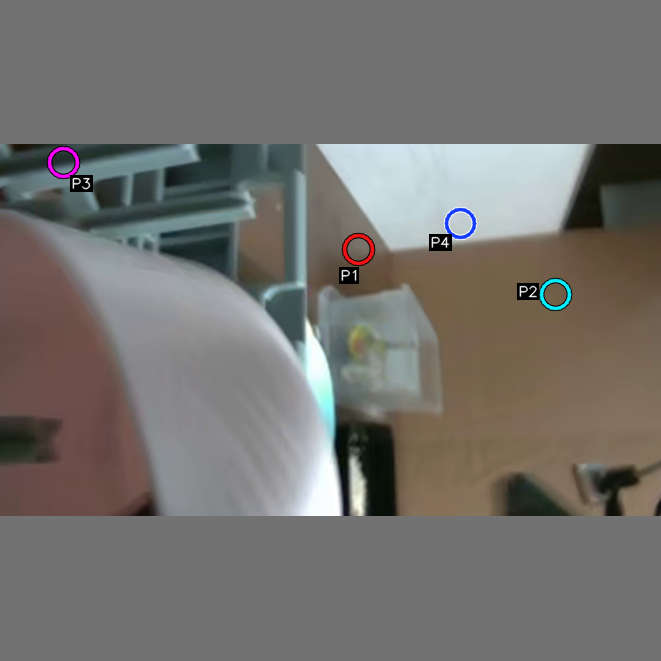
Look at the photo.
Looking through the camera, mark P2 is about 1.12 m away.
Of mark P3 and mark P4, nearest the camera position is mark P3.
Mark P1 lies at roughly 0.91 m from the camera.
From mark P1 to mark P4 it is 0.27 m.
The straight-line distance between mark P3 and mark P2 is 1.06 m.
